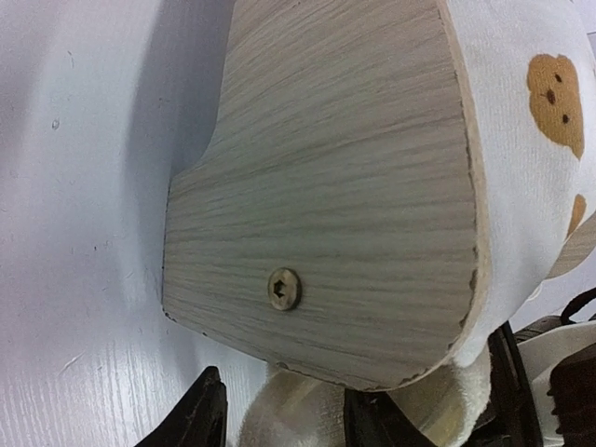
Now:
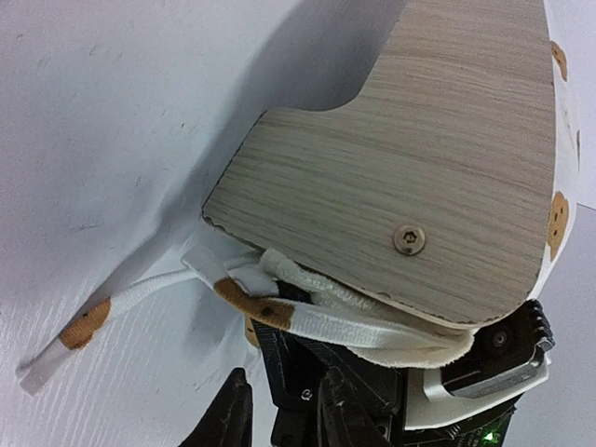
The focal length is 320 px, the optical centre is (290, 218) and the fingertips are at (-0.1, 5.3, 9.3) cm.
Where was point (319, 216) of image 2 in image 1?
[217, 286]
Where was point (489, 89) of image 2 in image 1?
[329, 6]
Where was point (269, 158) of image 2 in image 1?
[180, 237]
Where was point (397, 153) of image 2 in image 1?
[255, 174]
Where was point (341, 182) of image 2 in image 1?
[222, 239]
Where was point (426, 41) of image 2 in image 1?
[257, 4]
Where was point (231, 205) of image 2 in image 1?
[173, 296]
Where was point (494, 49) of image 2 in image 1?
out of view
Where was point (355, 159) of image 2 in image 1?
[226, 205]
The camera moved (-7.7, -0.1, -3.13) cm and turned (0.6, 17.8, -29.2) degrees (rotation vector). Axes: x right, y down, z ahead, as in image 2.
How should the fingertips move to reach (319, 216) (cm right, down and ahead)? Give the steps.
Match in image 1: (217, 286)
Lens distortion: small
With the camera's turn undone = (217, 286) rotated by (-0.6, -17.8, 29.2) degrees = (74, 221)
Shift in x = 74 − 319 = -245 px
Pixels from centre = 74 − 290 = -216 px
Depth = (focal length × move right − pixels from centre × move ahead) ÷ shift = (320 × (-7.7) − (-216) × (-3.13)) ÷ (-245) = (-2464 − 676.08) ÷ (-245) = -3140.08 ÷ (-245) = 12.8 cm
Right of the camera = (x − centre x) × depth ÷ focal length = (319 − 290) × 12.8 ÷ 320 = 1.2 cm
Down from the camera = (y − centre y) × depth ÷ focal length = (216 − 218) × 12.8 ÷ 320 = -0.1 cm
Offset = (right, down, depth) − fingertips = (1.2, -0.1, 12.8) − (-0.1, 5.3, 9.3) = (1.3, -5.4, 3.5) cm
Is that point where the fingertips would close? no
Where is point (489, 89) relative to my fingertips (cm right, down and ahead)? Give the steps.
Match in image 1: (329, 6)
Lens distortion: too large to triangulate
Estimated depth ≈ 13.1 cm
Right of the camera ≈ 10.1 cm
Down from the camera ≈ -6.5 cm
Offset = (right, down, depth) − fingertips = (10.1, -6.5, 13.1) − (-0.1, 5.3, 9.3) = (10.2, -11.8, 3.8) cm
Is that point where the fingertips would close? no
